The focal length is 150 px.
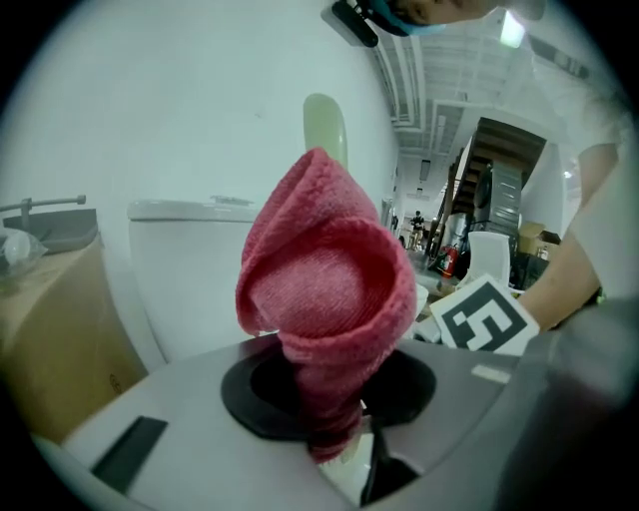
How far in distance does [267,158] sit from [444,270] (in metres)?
2.509

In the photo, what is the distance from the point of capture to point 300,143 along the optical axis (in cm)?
59.8

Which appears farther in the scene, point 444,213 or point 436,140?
point 444,213

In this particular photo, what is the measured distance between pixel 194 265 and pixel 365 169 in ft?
5.237

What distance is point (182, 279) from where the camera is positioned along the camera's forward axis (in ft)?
0.625

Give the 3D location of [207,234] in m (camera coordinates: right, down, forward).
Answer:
(-0.188, -0.034, 0.213)

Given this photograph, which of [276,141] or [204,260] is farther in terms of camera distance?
[276,141]

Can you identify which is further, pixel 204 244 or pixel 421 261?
pixel 421 261

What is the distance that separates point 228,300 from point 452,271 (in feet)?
8.545

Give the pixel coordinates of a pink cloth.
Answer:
(327, 299)

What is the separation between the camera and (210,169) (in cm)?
34.4

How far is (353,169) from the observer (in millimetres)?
1136

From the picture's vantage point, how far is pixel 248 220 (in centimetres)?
27.4

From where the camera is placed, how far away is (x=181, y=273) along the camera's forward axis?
0.616ft

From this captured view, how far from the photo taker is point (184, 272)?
19.2 cm

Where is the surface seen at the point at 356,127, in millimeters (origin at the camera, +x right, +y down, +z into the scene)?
(295, -1052, 1005)

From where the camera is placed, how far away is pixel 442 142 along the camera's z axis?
208.0 centimetres

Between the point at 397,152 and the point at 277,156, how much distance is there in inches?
136.84
